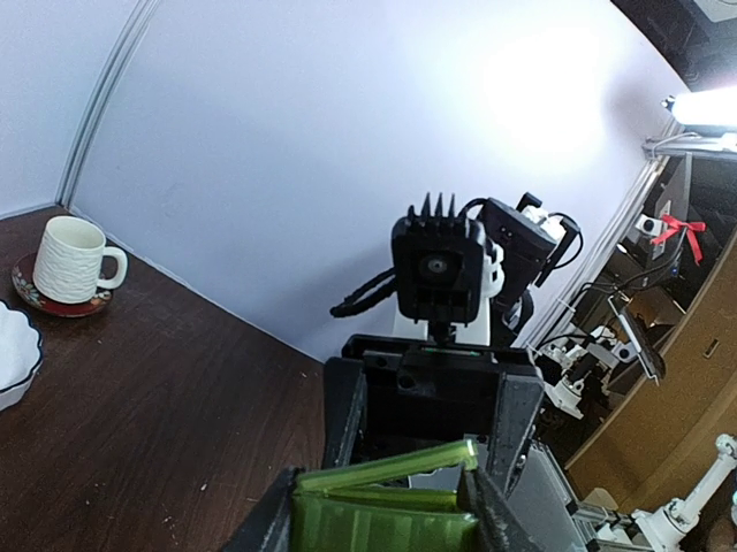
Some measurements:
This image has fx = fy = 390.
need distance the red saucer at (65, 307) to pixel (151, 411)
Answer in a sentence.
The actual distance between the red saucer at (65, 307) and pixel (151, 411) is close to 18.7 centimetres.
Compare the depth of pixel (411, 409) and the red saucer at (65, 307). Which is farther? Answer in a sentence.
Between pixel (411, 409) and the red saucer at (65, 307), the greater distance from the camera belongs to the red saucer at (65, 307).
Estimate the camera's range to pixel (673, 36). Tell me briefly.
Pixel (673, 36) appears at a camera distance of 164.0 centimetres.
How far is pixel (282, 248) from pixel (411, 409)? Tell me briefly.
The straight-line distance between pixel (282, 248) and pixel (411, 409) is 55.9 centimetres.
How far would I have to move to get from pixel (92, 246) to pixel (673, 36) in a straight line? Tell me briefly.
Pixel (92, 246) and pixel (673, 36) sit about 304.1 centimetres from each other.
